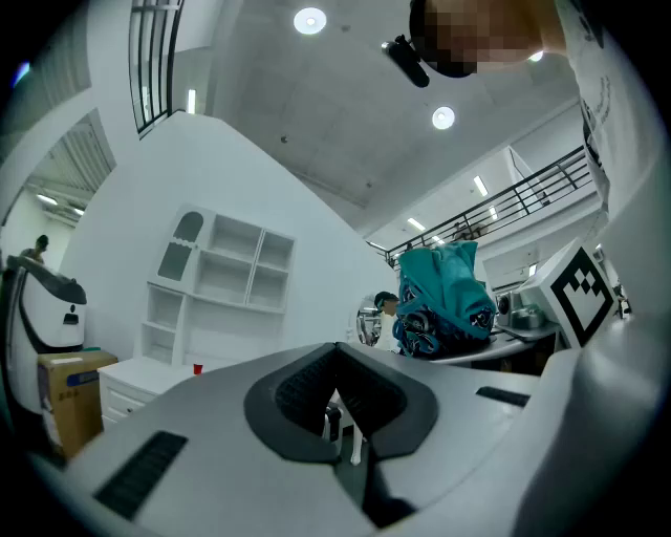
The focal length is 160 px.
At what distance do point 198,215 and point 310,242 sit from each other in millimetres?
1147

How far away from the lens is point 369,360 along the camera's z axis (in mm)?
81

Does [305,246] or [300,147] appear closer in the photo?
[305,246]

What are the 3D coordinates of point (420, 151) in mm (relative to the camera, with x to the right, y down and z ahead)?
(2836, -3827, 4204)

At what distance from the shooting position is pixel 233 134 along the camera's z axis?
1.650m

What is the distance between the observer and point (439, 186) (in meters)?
3.944

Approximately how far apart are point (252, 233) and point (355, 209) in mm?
5208

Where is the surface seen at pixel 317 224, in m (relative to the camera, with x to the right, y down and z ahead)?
(-0.228, -0.527, 1.946)

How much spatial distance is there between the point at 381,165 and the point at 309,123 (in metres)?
2.605

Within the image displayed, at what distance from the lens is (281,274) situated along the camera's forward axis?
133.7cm

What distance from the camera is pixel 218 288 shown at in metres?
1.172

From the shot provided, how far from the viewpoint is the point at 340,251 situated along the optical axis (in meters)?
2.017

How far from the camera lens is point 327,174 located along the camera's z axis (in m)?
4.973

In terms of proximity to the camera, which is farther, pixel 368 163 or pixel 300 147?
pixel 368 163

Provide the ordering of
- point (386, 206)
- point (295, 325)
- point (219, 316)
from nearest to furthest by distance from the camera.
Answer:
point (219, 316) → point (295, 325) → point (386, 206)

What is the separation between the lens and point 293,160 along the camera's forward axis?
439.5 centimetres

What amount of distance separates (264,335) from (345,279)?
1.088 m
